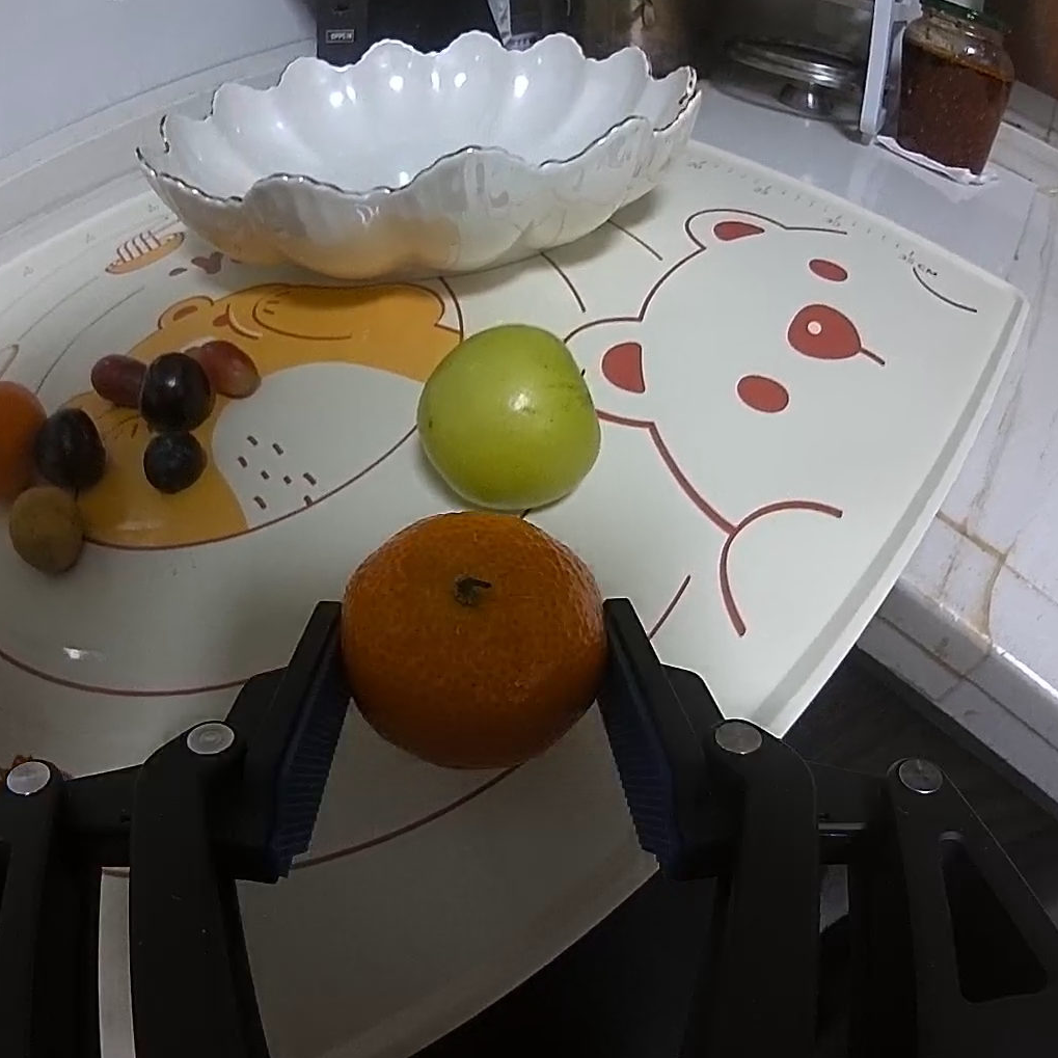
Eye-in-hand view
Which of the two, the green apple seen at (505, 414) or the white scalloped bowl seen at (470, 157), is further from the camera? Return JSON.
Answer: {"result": "white scalloped bowl"}
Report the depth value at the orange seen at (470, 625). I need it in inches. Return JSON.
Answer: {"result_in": 3.6}
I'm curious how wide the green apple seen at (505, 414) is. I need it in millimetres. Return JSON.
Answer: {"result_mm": 44}
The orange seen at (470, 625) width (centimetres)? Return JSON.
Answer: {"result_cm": 4.2}
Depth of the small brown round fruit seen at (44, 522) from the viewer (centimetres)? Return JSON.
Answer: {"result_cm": 16.3}
